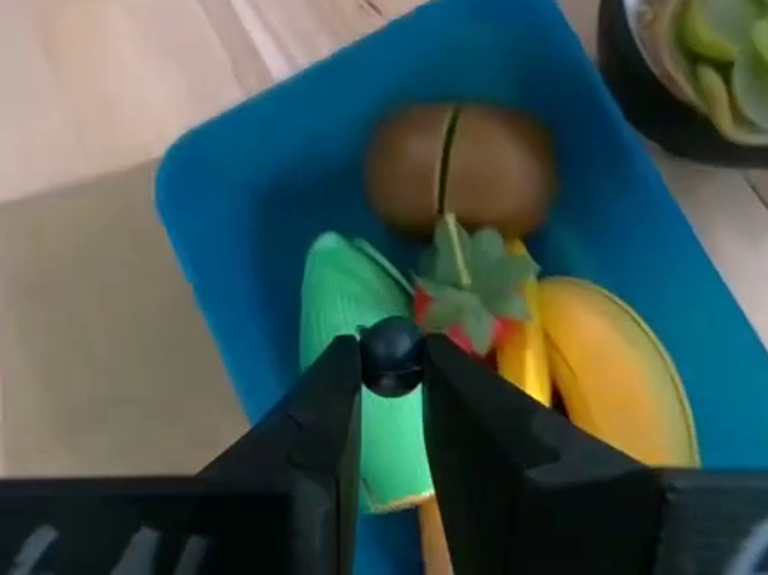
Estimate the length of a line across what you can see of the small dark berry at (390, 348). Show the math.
Real size ≈ 1.5 cm
Edge pixels: (390, 317), (390, 396)
Size in the image = 396 - 317 = 79 px
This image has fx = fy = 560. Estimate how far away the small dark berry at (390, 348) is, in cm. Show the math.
Distance from the camera = focal length · real size / size in the image = 560 · 1.5 / 79 = 10.6 cm
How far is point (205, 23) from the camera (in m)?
0.250
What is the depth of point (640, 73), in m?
0.162
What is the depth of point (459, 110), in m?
0.174
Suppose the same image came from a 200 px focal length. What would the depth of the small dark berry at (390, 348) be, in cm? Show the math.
Distance from the camera = focal length · real size / size in the image = 200 · 1.5 / 79 = 3.8 cm
